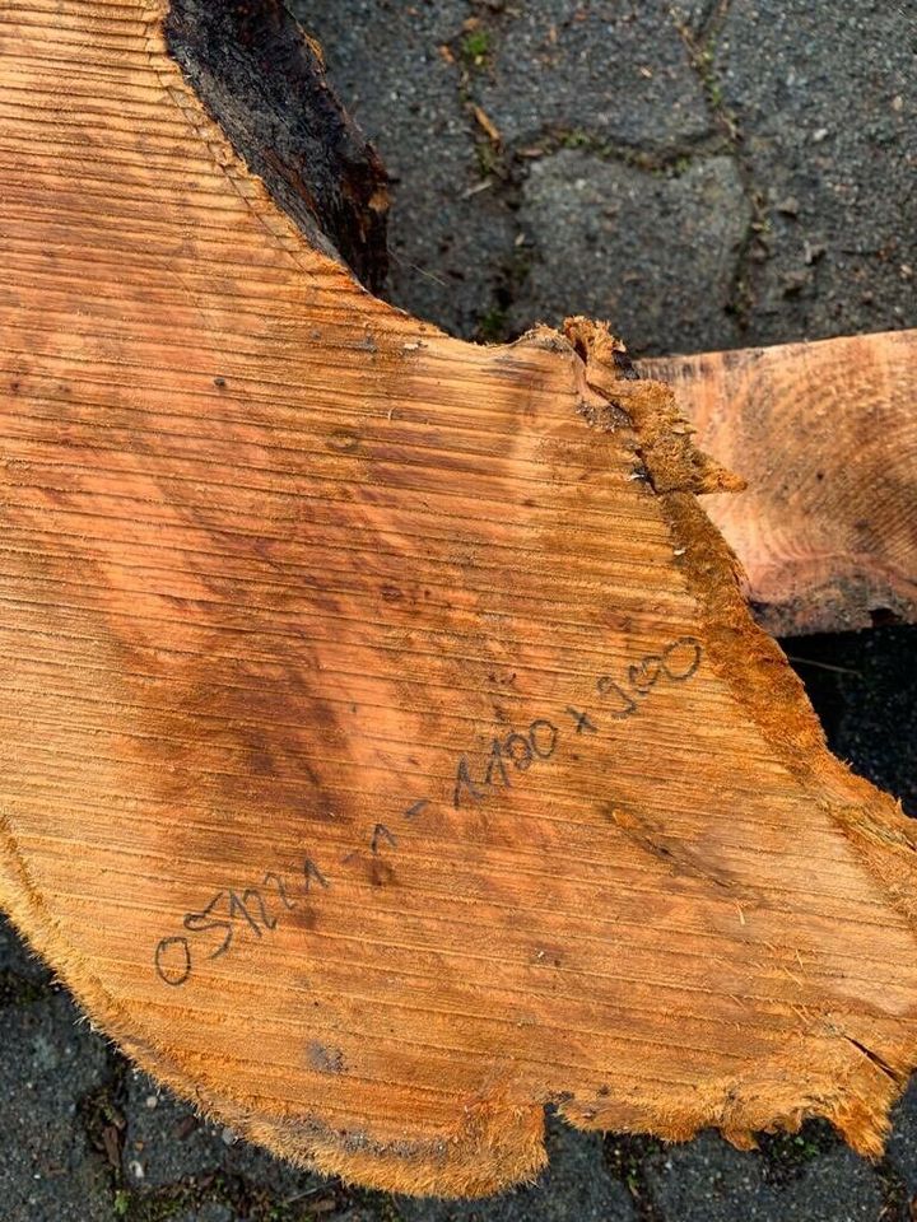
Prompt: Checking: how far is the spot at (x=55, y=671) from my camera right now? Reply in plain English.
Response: The spot at (x=55, y=671) appears at a camera distance of 59.7 cm.

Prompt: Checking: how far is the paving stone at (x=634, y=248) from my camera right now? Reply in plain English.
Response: The paving stone at (x=634, y=248) appears at a camera distance of 85.8 cm.

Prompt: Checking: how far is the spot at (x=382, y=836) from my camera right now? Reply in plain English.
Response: The spot at (x=382, y=836) appears at a camera distance of 59.2 cm.

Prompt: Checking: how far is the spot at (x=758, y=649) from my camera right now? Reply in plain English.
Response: The spot at (x=758, y=649) appears at a camera distance of 58.2 cm.

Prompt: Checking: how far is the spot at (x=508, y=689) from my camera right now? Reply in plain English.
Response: The spot at (x=508, y=689) appears at a camera distance of 58.8 cm.

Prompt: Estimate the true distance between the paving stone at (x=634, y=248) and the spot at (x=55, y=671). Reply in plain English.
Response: As the crow flies, the paving stone at (x=634, y=248) to the spot at (x=55, y=671) is 46.9 cm.

